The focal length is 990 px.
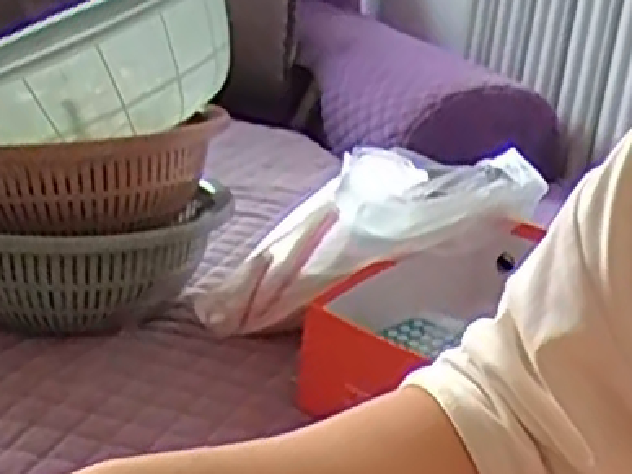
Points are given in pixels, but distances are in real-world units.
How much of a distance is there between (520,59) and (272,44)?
0.50 metres

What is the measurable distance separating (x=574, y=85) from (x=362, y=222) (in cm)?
105.7

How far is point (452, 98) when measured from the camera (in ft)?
5.38

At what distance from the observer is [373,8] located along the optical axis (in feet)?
8.82

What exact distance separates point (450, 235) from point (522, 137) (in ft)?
2.66

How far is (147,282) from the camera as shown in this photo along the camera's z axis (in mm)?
865

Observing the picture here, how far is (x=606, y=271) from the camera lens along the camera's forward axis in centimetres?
29.4

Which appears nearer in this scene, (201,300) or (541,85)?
(201,300)

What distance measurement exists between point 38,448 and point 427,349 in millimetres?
305

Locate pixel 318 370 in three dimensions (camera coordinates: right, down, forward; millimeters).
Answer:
(2, 112, 831)

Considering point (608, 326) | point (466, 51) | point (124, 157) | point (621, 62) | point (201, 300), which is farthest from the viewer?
point (466, 51)

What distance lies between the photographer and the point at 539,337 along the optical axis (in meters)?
0.31

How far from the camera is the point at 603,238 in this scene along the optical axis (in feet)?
0.97

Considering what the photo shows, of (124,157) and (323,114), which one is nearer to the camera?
(124,157)

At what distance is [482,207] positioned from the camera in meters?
0.92

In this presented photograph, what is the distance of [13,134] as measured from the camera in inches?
35.82

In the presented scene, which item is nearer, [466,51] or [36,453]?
[36,453]

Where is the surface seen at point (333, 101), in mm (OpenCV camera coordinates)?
(37, -287, 2098)

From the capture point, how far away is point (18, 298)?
822 mm

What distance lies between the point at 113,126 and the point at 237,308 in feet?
0.64

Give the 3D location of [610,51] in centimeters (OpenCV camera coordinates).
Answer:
(50.7, -32.0, 167.9)

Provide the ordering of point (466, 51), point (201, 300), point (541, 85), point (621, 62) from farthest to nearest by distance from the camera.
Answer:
point (466, 51), point (541, 85), point (621, 62), point (201, 300)

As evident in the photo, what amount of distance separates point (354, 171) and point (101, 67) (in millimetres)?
238
